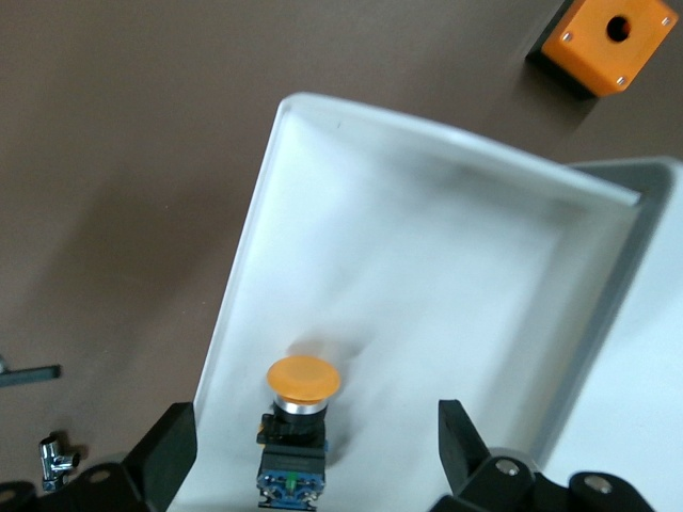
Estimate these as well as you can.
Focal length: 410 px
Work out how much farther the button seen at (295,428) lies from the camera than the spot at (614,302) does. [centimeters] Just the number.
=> 4.2
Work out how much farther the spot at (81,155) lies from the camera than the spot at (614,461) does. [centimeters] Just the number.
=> 21.4
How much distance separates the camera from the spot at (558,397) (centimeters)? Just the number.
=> 20.6
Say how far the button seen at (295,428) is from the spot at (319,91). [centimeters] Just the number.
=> 31.8
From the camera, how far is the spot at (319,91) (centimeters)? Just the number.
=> 41.0
